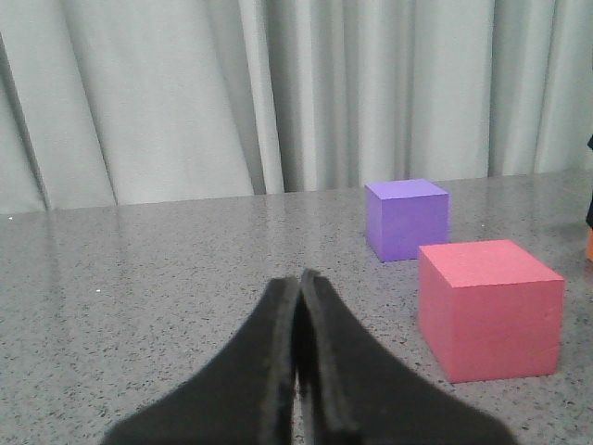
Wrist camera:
Q: Let me check the distance from point [309, 24] to point [198, 362]. (Unit: meters) Return JSON.
A: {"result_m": 0.473}
Q: Estimate depth: point [408, 237]. (Unit: meters) Return JSON.
A: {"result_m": 0.409}
Q: In this picture, how far from the camera is point [533, 51], in meters? Return JSON.
A: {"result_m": 0.636}
Q: Depth to point [549, 362], please. (Unit: meters) Return JSON.
A: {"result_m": 0.252}
Q: Depth of point [198, 362] from the viewer, in meters? Return JSON.
A: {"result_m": 0.285}
